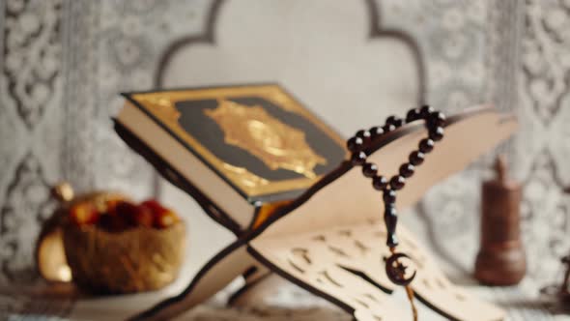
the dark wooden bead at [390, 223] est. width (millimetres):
8
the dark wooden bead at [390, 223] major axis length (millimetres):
30
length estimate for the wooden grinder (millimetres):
115
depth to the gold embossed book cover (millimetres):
972
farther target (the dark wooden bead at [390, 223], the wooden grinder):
wooden grinder
